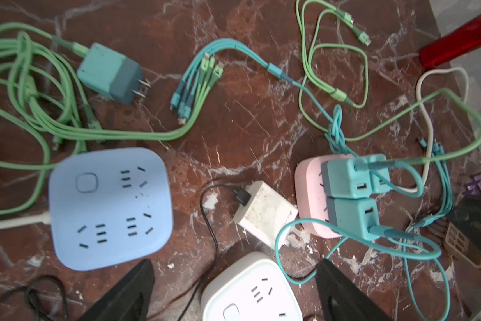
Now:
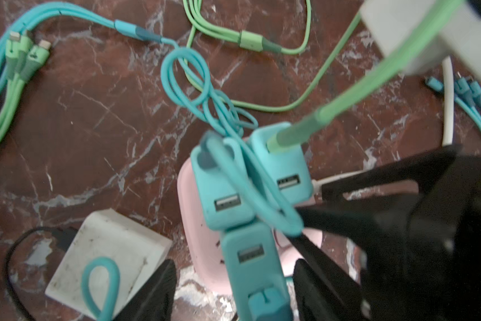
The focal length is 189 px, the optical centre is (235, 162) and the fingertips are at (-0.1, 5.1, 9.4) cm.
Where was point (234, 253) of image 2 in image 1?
[363, 209]
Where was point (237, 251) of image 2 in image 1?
[364, 208]
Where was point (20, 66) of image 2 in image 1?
[208, 77]
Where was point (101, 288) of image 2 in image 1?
[269, 223]
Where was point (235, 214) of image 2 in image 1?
[364, 192]
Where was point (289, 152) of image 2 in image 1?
[381, 169]
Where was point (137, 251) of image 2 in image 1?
[287, 207]
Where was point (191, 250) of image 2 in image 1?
[311, 211]
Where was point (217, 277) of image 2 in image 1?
[324, 227]
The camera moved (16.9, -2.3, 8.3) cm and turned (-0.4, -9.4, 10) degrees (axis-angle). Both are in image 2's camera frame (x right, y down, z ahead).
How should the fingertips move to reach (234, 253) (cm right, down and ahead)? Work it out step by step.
Same point in image 1: (363, 209)
Lens distortion: small
Corrected for the turn = (363, 209) rotated by (0.4, 9.4, -10) degrees = (422, 185)
Parallax in x = 422 - 234 = 188 px
Pixels from centre = 422 - 235 = 187 px
Depth = (focal length * move right - pixels from centre * move ahead) / parallax = (189 * 16.9 - 187 * 8.3) / 188 = (3194.1 - 1552.1) / 188 = 1642 / 188 = 8.7 cm
Right of the camera ≈ 0.0 cm
Down from the camera ≈ 3.9 cm
From the fingertips = (right, down, depth) - fingertips = (0.0, 3.9, 8.7) - (-0.1, 5.1, 9.4) = (0.1, -1.2, -0.7) cm
Is that point where the fingertips would close? maybe
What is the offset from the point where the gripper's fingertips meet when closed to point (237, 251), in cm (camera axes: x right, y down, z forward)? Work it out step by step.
Same point in image 1: (364, 208)
Lens distortion: small
Corrected for the turn = (364, 208) rotated by (0.4, 9.4, -10) degrees = (423, 184)
Parallax in x = 423 - 237 = 186 px
Pixels from centre = 423 - 235 = 188 px
Depth = (focal length * move right - pixels from centre * move ahead) / parallax = (189 * 16.9 - 188 * 8.3) / 186 = (3194.1 - 1560.4) / 186 = 1633.7 / 186 = 8.8 cm
Right of the camera ≈ 0.1 cm
Down from the camera ≈ 3.8 cm
From the fingertips = (right, down, depth) - fingertips = (0.1, 3.8, 8.8) - (-0.1, 5.1, 9.4) = (0.2, -1.3, -0.6) cm
Is that point where the fingertips would close? maybe
